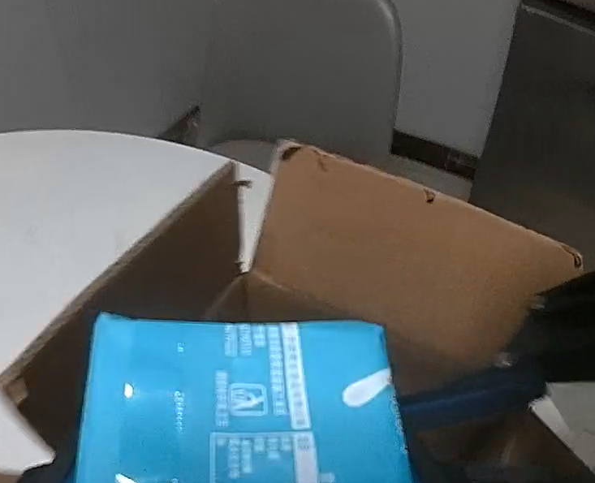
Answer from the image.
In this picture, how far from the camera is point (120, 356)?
9.7 cm
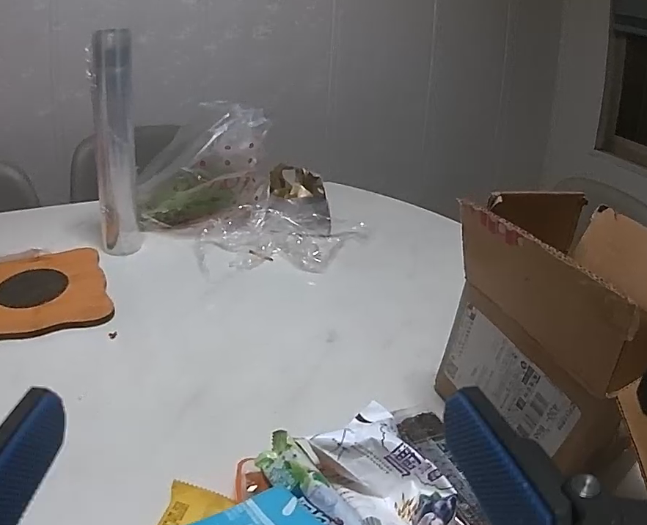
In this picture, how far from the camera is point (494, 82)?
158.5 cm
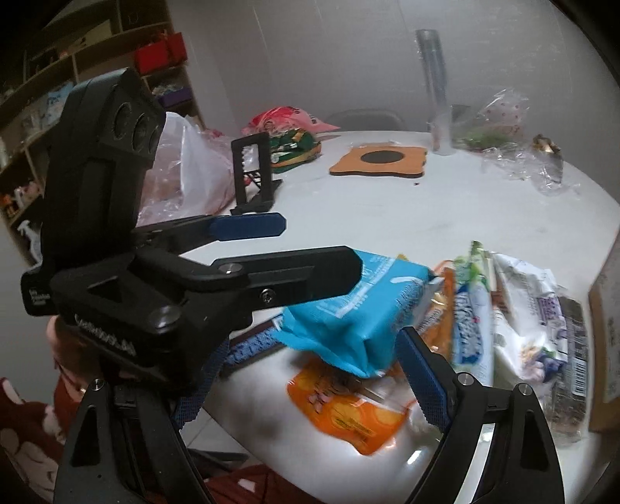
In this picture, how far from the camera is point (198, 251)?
34.7 cm
